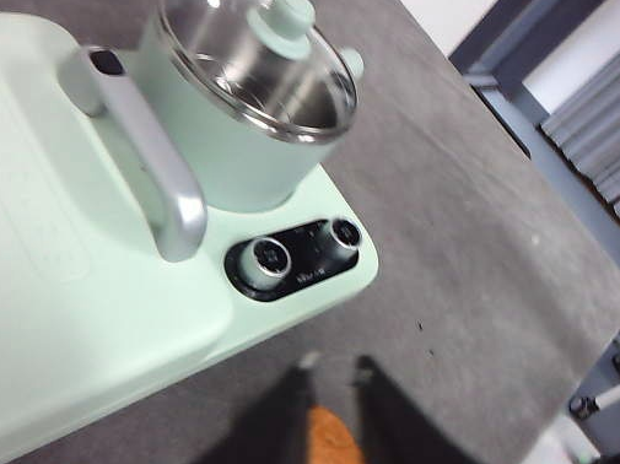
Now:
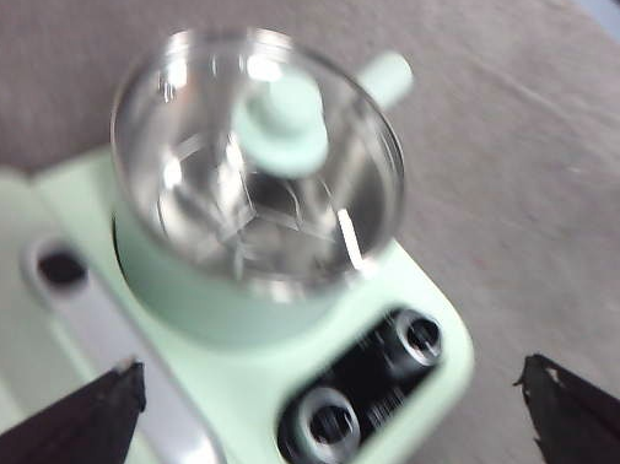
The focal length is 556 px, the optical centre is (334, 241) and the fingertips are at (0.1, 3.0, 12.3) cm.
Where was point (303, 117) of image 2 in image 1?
[300, 19]
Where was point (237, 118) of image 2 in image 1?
[251, 18]
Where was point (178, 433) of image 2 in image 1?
[179, 181]
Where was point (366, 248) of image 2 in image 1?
[321, 127]
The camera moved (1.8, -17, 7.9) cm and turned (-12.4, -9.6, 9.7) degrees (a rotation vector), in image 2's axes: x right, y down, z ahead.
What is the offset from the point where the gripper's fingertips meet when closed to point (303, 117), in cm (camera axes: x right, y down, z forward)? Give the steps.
Match in image 1: (300, 19)
Lens distortion: small
Corrected for the turn = (300, 19) rotated by (12.4, 9.6, -9.7) degrees = (342, -133)
Parallax in y = -133 - 117 = -250 px
Pixels from centre = -133 - 241 = -374 px
Depth = (focal length × move down - pixels from centre × move ahead) / parallax = (556 × (-17) - (-374) × 7.9) / (-250) = (-9452 - (-2954.6)) / (-250) = -6497.4 / (-250) = 26.0 cm
Right of the camera = (x - centre x) × depth / focal length = (303 - 334) × 26.0 / 556 = -1.4 cm
Down from the camera = (y - centre y) × depth / focal length = (117 - 241) × 26.0 / 556 = -5.8 cm
Offset = (right, down, depth) - fingertips = (-1.4, -5.8, 26.0) - (0.1, 3.0, 12.3) = (-1.5, -8.8, 13.7) cm
Between the fingers? no
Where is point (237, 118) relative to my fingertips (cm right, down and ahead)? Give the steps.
Match in image 1: (251, 18)
Lens distortion: small
Corrected for the turn = (251, 18) rotated by (12.4, 9.6, -9.7) degrees = (290, -120)
Parallax in y = -120 - 118 = -238 px
Pixels from centre = -120 - 241 = -361 px
Depth = (focal length × move down - pixels from centre × move ahead) / parallax = (556 × (-17) - (-361) × 7.9) / (-238) = (-9452 - (-2851.9)) / (-238) = -6600.1 / (-238) = 27.7 cm
Right of the camera = (x - centre x) × depth / focal length = (237 - 334) × 27.7 / 556 = -4.8 cm
Down from the camera = (y - centre y) × depth / focal length = (118 - 241) × 27.7 / 556 = -6.1 cm
Offset = (right, down, depth) - fingertips = (-4.8, -6.1, 27.7) - (0.1, 3.0, 12.3) = (-4.9, -9.1, 15.4) cm
Between the fingers? no
